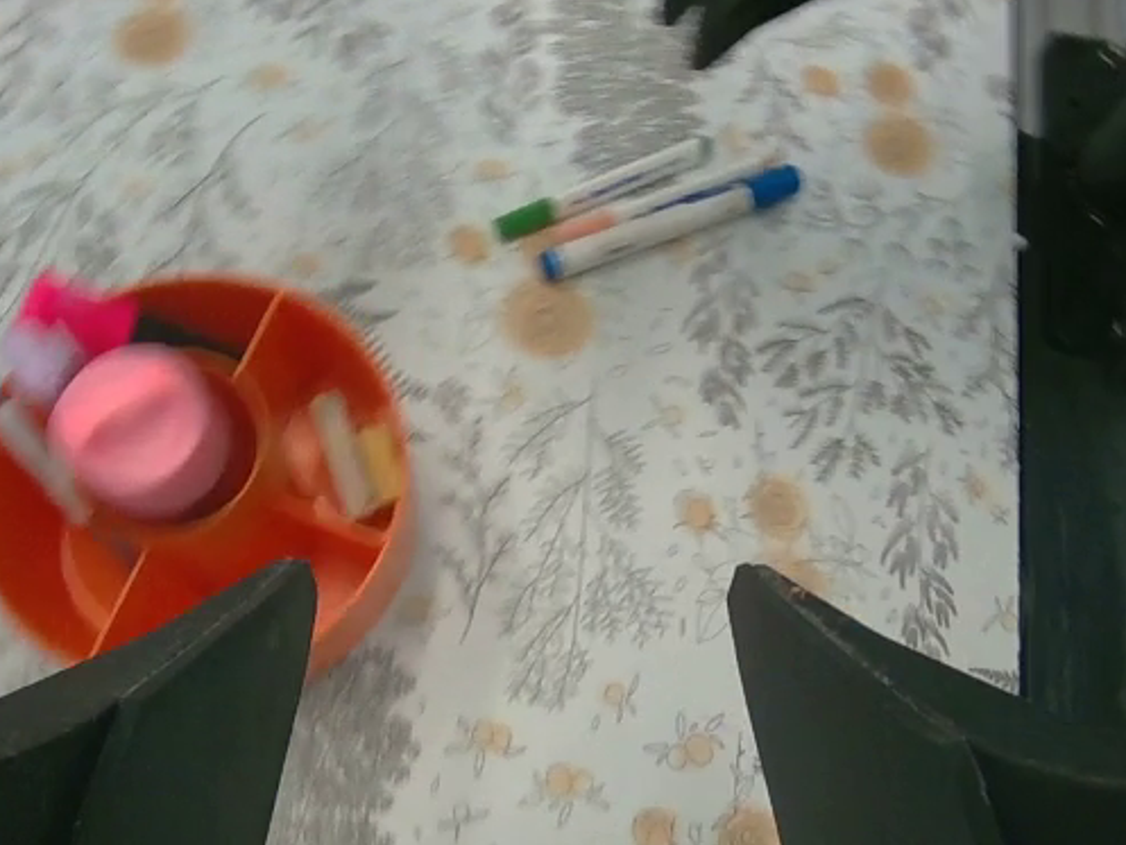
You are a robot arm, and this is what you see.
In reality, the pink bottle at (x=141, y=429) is five centimetres wide.
